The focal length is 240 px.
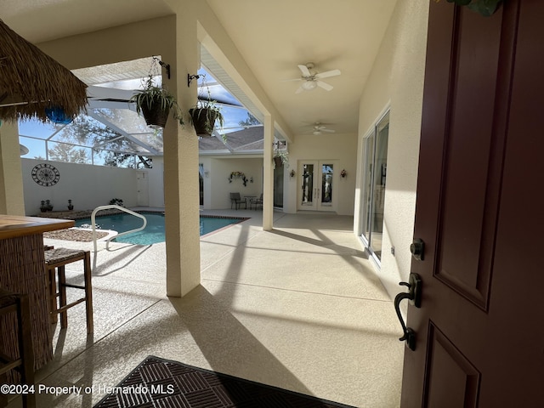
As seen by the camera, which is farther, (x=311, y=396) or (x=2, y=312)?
(x=311, y=396)

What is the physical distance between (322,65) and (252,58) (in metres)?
1.17

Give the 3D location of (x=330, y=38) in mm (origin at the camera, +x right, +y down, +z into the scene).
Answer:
(802, -2278, 3268)

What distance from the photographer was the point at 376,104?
3.56 meters

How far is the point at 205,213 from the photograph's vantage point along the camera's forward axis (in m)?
10.0

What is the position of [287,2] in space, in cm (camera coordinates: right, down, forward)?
(17, -223, 262)

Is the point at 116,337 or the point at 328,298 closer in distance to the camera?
the point at 116,337

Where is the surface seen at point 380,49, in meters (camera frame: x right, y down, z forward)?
(1.54, -2.19, 3.37)

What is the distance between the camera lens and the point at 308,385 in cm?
141

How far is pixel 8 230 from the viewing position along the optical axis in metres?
1.23

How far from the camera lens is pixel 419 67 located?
74.3 inches

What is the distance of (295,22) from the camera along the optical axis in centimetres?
295

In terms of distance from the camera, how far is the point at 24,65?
1359 millimetres

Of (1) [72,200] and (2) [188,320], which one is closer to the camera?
(2) [188,320]

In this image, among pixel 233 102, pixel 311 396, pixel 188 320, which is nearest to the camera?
pixel 311 396

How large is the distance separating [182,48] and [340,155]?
747 centimetres

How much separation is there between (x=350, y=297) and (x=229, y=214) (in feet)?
25.0

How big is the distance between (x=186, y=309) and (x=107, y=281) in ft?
4.00

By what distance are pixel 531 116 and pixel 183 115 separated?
2.42 meters

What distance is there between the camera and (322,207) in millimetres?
9375

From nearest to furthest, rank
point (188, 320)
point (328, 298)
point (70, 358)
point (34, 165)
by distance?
point (70, 358) < point (188, 320) < point (328, 298) < point (34, 165)

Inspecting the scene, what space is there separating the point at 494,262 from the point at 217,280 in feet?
8.85

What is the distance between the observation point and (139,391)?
1.35 m
